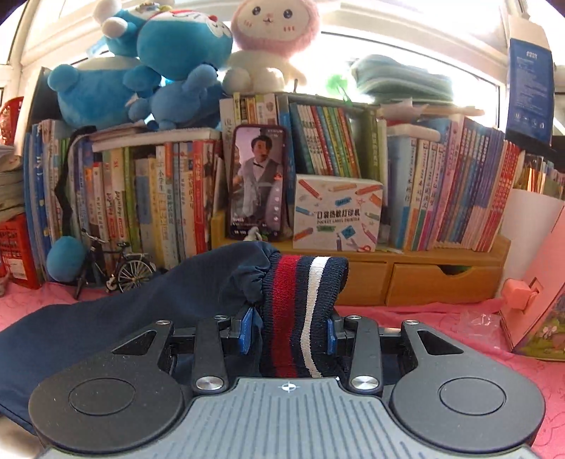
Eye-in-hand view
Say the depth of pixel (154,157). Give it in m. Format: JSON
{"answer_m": 0.334}
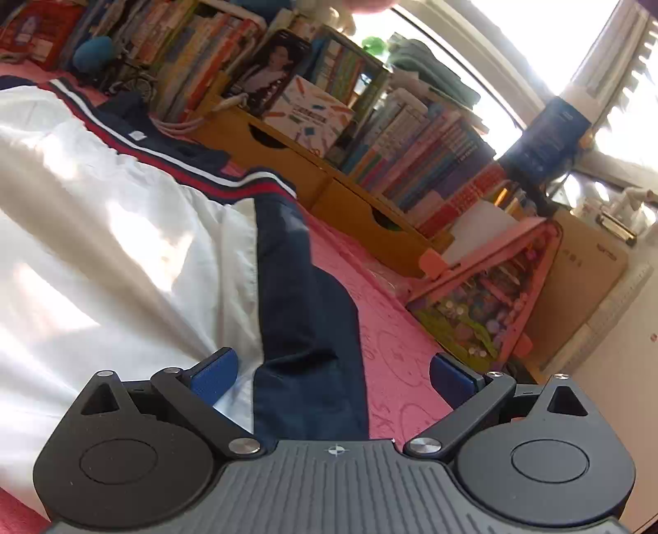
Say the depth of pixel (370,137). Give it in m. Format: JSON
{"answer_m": 0.468}
